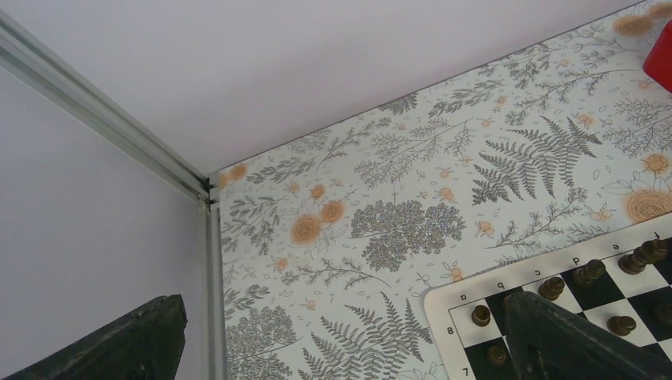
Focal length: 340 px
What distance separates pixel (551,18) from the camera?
Along the camera's viewing axis, pixel (551,18) is 45.4 cm out.
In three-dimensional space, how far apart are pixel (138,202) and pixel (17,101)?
The real-world distance between pixel (138,202) and pixel (17,101) is approximately 15.8 cm.
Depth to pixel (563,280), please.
Pixel (563,280) appears at a camera distance of 32.3 cm.
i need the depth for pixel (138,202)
Along the camera's viewing axis, pixel (138,202) is 43.4 cm out.
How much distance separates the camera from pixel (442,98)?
The estimated depth of pixel (442,98) from the camera is 47.3 cm.
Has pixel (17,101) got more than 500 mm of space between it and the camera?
No.
